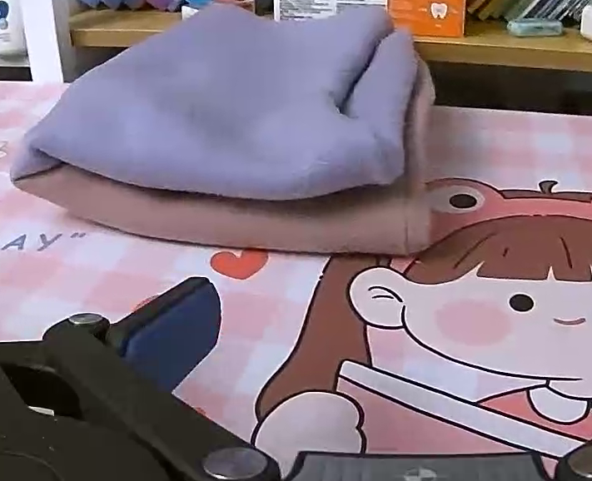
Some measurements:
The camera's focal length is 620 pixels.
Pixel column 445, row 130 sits 378 mm from the camera.
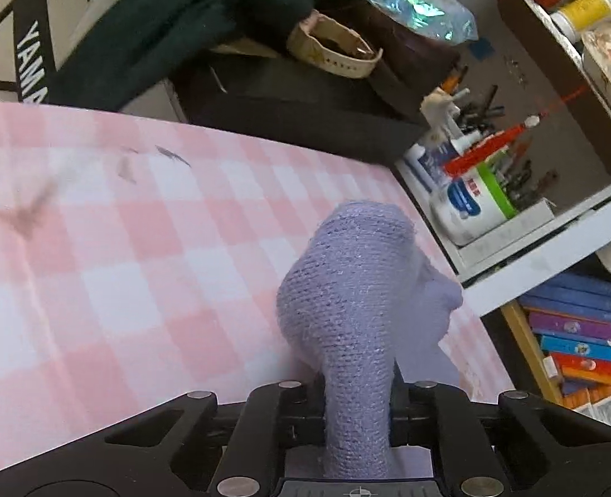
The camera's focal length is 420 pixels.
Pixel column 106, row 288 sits 133 mm from the camera.
